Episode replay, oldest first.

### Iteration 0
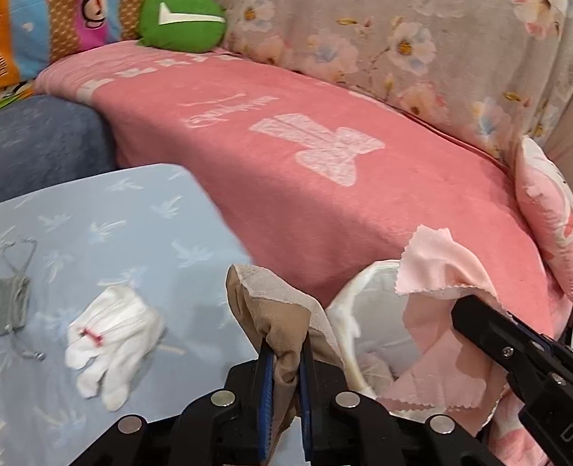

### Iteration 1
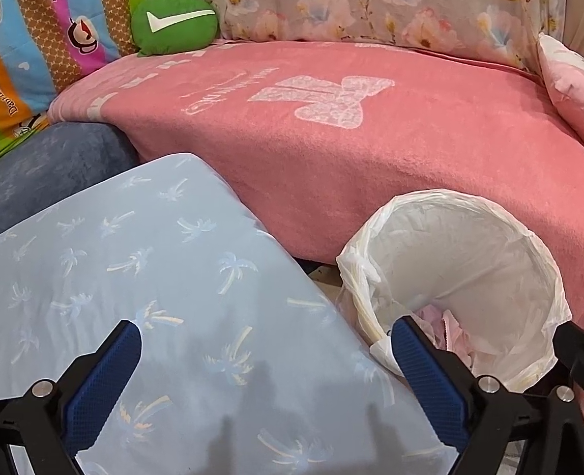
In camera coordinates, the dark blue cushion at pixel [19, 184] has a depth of five hundred nine millimetres.
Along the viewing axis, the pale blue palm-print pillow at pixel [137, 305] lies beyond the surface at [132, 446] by ninety-eight millimetres.
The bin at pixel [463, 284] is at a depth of three hundred ninety-nine millimetres.
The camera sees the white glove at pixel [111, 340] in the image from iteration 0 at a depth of two hundred nineteen millimetres.

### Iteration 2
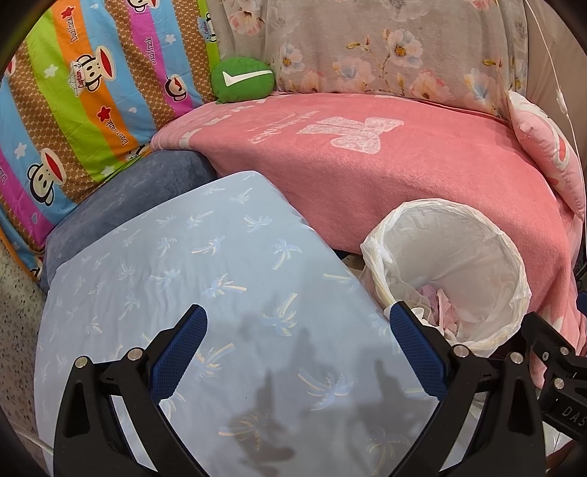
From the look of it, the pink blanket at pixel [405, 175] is three hundred forty-nine millimetres from the camera.
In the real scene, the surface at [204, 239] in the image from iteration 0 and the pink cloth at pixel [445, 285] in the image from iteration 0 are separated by two hundred ninety-six millimetres, point to point.
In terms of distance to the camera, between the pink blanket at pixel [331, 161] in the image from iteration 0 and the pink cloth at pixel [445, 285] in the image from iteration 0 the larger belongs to the pink blanket.
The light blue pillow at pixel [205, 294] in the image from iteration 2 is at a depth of two hundred sixty-nine millimetres.
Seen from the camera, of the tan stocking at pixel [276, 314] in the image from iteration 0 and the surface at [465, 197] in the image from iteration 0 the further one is the surface at [465, 197] in the image from iteration 0.
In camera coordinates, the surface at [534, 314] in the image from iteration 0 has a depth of three hundred seventy-one millimetres.
